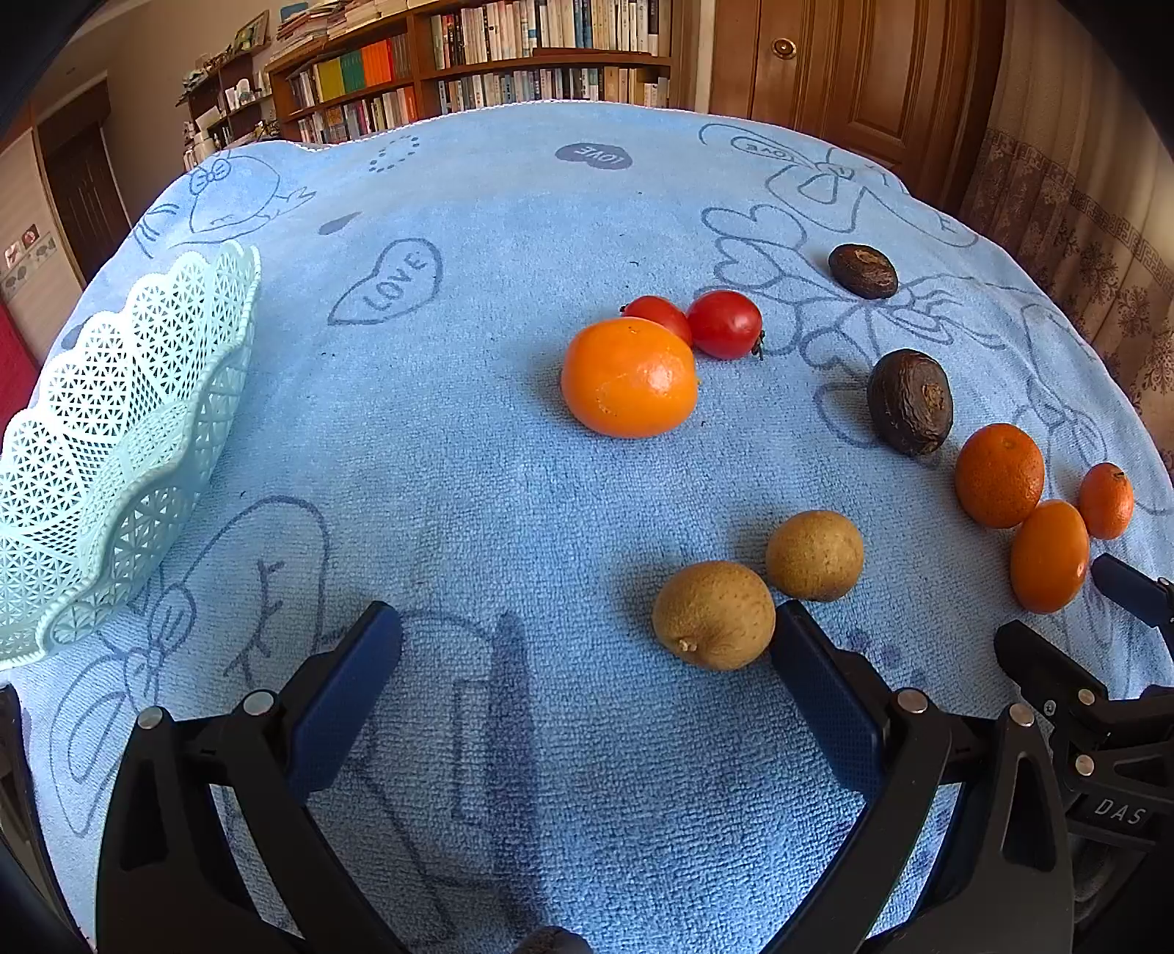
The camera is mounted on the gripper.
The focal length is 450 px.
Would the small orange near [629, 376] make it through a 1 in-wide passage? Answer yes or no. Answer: no
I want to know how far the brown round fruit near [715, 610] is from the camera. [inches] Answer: 3.6 in
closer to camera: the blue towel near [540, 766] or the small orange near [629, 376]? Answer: the blue towel
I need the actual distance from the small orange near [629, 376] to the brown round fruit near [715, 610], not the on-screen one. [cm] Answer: 6.6 cm
